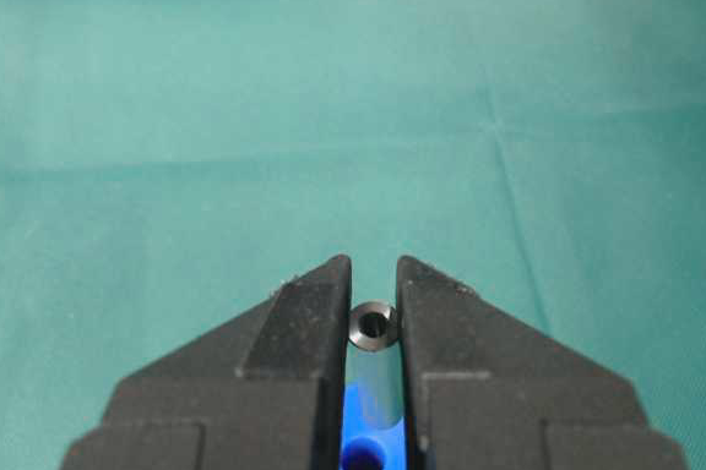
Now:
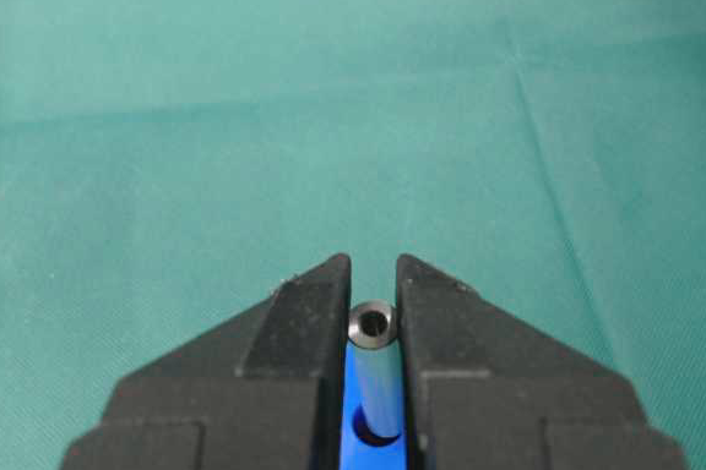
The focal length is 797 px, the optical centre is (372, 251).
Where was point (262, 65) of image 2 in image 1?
[266, 125]
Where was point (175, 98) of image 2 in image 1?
[186, 153]
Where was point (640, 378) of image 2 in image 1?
hidden
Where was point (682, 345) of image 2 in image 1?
hidden
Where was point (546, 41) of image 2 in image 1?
[524, 110]
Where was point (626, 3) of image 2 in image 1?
[598, 77]
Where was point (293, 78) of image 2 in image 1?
[294, 138]
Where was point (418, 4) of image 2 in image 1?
[409, 72]
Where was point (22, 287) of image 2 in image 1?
[44, 325]
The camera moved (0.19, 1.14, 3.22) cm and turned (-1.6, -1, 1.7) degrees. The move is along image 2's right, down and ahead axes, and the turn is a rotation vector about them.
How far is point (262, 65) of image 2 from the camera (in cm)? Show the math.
In image 1: (266, 125)
Lens distortion: small
Without the rotation = (266, 125) rotated by (1.6, 1, -1.7) degrees = (276, 105)
Disparity in y = 105 - 65 = 40 px
Pixels from centre = 105 - 251 = -146 px
Depth = (focal length * move down - pixels from centre * move ahead) / disparity = (797 * 1.14 - (-146) * 3.22) / 40 = (908.58 - (-470.12)) / 40 = 1378.7 / 40 = 34.5 cm
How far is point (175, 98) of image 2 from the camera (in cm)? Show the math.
In image 1: (186, 153)
Lens distortion: small
Without the rotation = (186, 153) rotated by (1.6, 1, -1.7) degrees = (197, 136)
Disparity in y = 136 - 98 = 38 px
Pixels from centre = 136 - 251 = -115 px
Depth = (focal length * move down - pixels from centre * move ahead) / disparity = (797 * 1.14 - (-115) * 3.22) / 38 = (908.58 - (-370.3)) / 38 = 1278.88 / 38 = 33.7 cm
